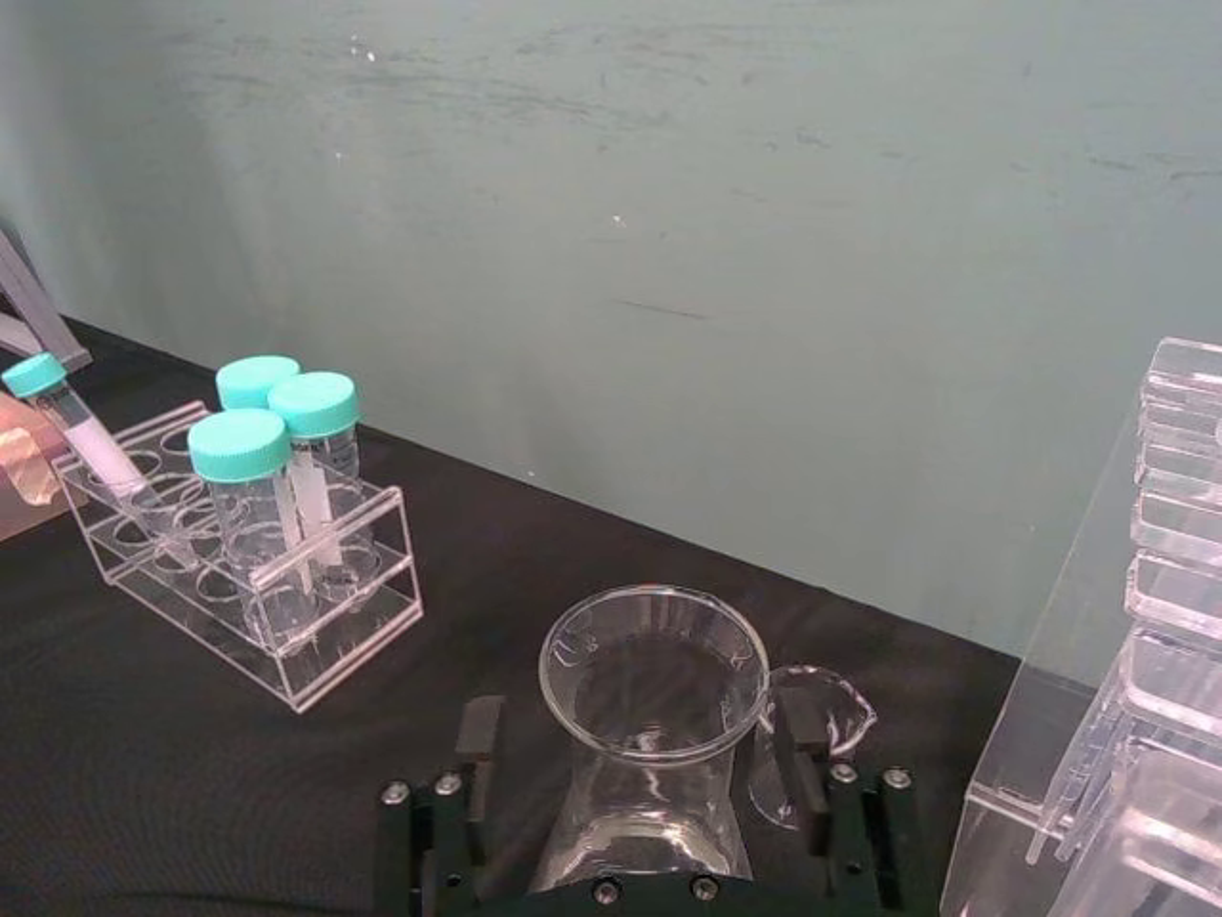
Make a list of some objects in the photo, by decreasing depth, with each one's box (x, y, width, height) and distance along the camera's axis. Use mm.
- clear acrylic rack: [52, 401, 370, 312], 364 mm
- vial with teal cap: [0, 353, 197, 216], 322 mm
- vial with teal cap: [216, 355, 84, 54], 310 mm
- vial with teal cap: [267, 371, 111, 229], 292 mm
- vial with teal cap: [187, 409, 130, 242], 267 mm

